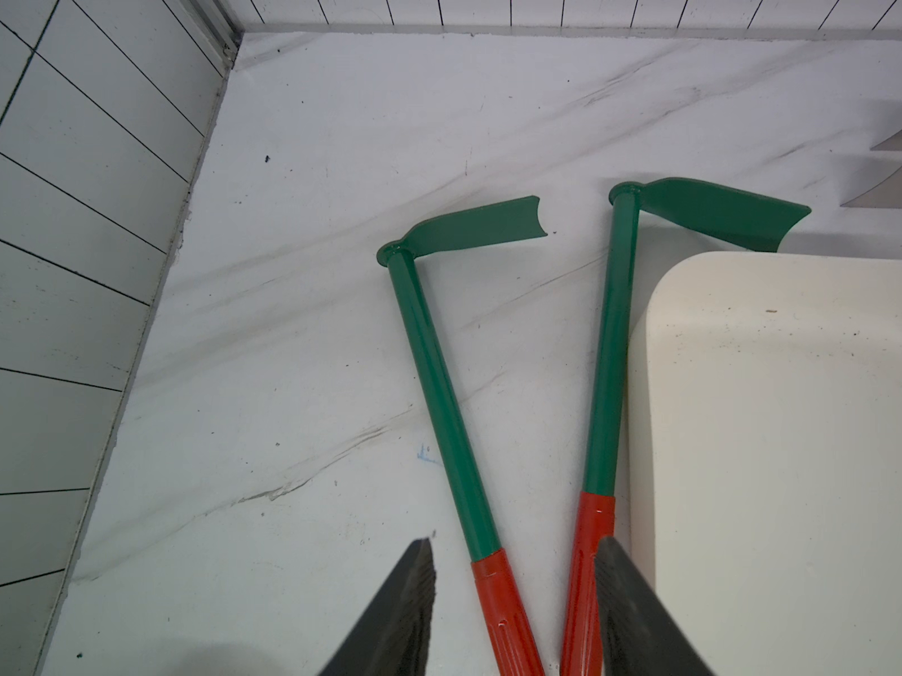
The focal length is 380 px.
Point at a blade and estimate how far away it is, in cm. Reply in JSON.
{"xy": [749, 219], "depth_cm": 29.0}
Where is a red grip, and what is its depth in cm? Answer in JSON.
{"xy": [595, 522], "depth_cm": 24.8}
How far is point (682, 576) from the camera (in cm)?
25.3
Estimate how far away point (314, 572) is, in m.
0.263
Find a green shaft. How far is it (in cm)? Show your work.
Pixel: (464, 477)
Edge pixels: (396, 249), (487, 556)
Size in pixels = √((487 - 396)² + (556 - 249)²) = 320 px
True size ≈ 22.0 cm
Distance from the camera = focal length × true size / size in pixels = 380 × 22.0 / 320 = 26.1 cm
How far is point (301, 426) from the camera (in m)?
0.289
